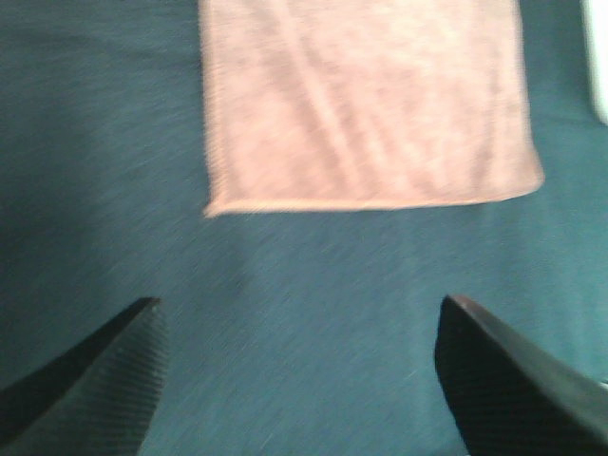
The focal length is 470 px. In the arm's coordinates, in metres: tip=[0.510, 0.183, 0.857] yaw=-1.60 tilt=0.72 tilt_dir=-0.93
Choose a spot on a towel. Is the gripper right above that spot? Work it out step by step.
Towel: at (366, 100)
Where the gripper would land: (144, 283)
Gap right in the picture ~ 0.152 m
Gap up in the picture ~ 0.119 m
Picture right, in the arm's axes = (cos(yaw), sin(yaw)) = (cos(-1.60), sin(-1.60)) = (-0.029, -1.000)
Picture up, in the arm's axes = (-sin(yaw), cos(yaw)) = (1.000, -0.029)
Move = gap right * picture right + gap up * picture up = 0.152 * (-0.029, -1.000) + 0.119 * (1.000, -0.029) = (0.115, -0.155) m
New position = tip + move = (0.510, 0.183) + (0.115, -0.155) = (0.625, 0.028) m
Length of the move = sqrt(0.115**2 + (-0.155)**2) = 0.193 m
Lined up (within 0.02 m)? 0.193 >= 0.02, so no
